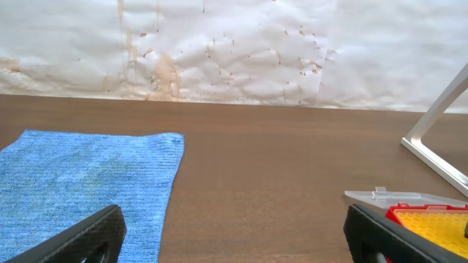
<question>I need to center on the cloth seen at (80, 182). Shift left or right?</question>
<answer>left</answer>
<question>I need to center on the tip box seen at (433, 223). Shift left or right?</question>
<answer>right</answer>
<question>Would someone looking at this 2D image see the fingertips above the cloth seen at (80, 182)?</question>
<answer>no</answer>
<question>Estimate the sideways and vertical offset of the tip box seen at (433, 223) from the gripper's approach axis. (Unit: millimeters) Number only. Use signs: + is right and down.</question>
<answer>[207, 122]</answer>
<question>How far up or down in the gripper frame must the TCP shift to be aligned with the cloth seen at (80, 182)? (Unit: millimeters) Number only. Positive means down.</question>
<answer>144</answer>
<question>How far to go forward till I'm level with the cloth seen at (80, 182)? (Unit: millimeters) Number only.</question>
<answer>189</answer>
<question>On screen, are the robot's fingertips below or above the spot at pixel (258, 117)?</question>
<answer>below</answer>
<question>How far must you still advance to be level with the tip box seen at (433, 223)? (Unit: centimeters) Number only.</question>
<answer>12.1</answer>
